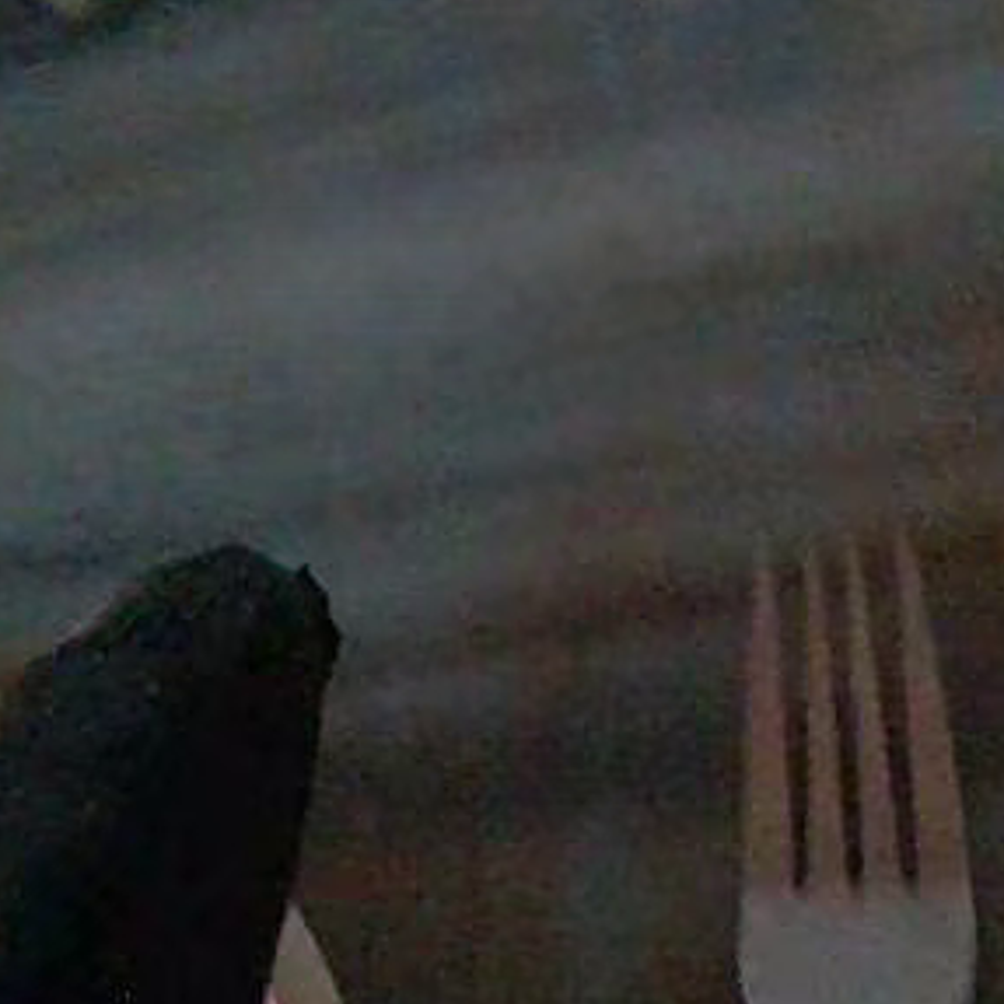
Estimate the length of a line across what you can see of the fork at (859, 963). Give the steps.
True size ≈ 2.2 cm
Edges: (736, 963), (977, 963)
Size in the image = 977 - 736 = 241 px
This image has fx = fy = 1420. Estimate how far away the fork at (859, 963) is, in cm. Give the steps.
Distance from the camera = focal length × true size / size in the image = 1420 × 2.2 / 241 = 13.0 cm
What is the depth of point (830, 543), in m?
0.169
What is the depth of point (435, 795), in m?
0.152
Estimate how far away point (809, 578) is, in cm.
16.5
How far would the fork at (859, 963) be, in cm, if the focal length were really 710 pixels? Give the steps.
Distance from the camera = focal length × true size / size in the image = 710 × 2.2 / 241 = 6.5 cm
